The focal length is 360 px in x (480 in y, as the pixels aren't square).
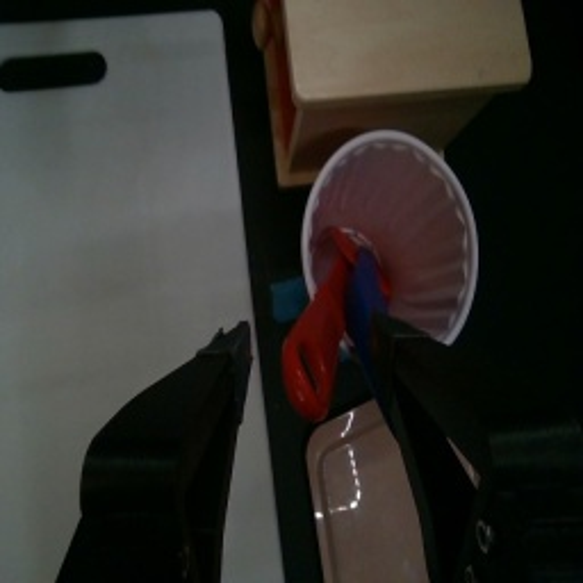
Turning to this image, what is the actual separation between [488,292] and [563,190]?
0.11 meters

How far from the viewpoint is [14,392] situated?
241 millimetres

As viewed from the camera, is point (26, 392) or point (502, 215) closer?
point (26, 392)

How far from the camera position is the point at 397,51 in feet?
0.68

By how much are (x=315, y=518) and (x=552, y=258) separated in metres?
0.27

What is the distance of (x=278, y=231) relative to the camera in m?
0.29

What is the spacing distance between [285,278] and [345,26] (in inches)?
5.47

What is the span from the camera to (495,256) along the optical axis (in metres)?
0.31

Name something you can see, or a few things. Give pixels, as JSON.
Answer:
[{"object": "red knife", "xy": [322, 338]}]

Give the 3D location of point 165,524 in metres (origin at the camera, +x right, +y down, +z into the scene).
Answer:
(-0.025, 0.035, 0.070)

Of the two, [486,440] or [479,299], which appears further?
[479,299]

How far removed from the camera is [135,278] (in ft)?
0.86

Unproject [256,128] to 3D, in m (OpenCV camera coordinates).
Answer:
(-0.031, -0.100, 0.296)

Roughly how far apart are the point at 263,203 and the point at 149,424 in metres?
0.22

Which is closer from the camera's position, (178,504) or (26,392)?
(178,504)

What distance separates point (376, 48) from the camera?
20.5cm

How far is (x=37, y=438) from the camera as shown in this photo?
0.24m

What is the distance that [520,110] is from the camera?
335 mm
